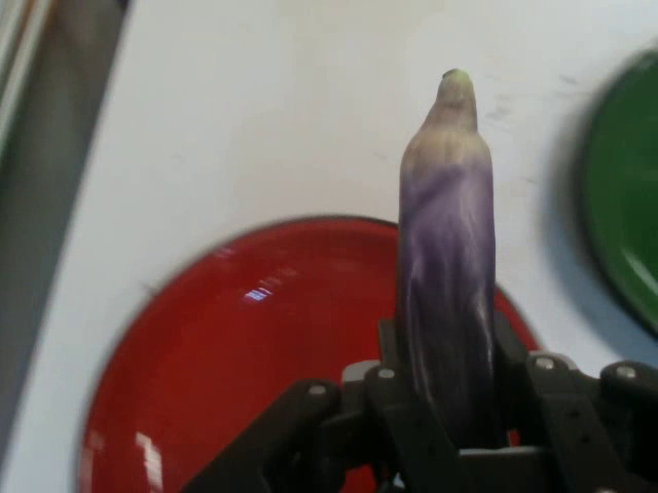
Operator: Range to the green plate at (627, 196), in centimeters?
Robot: 37.4 cm
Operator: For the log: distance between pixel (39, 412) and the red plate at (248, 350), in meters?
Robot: 0.132 m
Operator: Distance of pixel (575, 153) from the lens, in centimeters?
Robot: 39.7 cm
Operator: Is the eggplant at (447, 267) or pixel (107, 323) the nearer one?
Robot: The eggplant at (447, 267)
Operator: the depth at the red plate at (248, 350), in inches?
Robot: 14.7 in
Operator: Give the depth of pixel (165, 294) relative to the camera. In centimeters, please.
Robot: 36.6 cm
